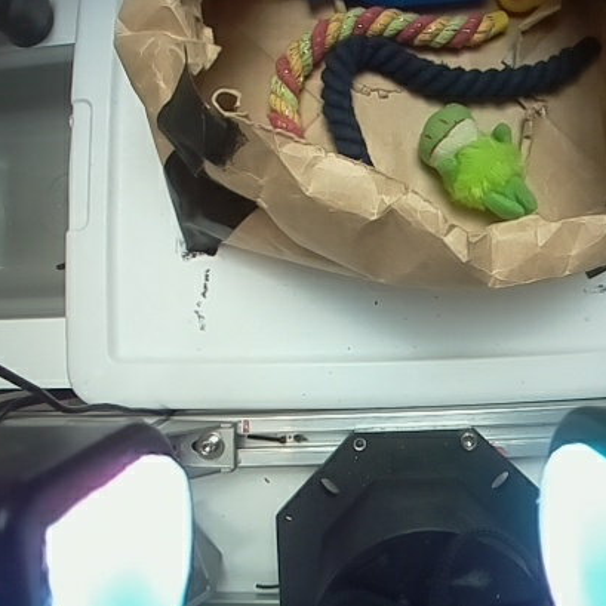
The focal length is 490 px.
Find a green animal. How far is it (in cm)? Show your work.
Pixel: (479, 165)
Endpoints: (446, 189), (511, 142)
Size in pixels = sqrt((511 - 446)^2 + (189 - 142)^2) = 80 px
Physical size: about 4.5 cm
Depth = focal length * physical size / size in pixels = 490 * 4.5 / 80 = 27.6 cm
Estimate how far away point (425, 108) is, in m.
0.300
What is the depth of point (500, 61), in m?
0.303
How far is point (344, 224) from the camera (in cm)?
19.1
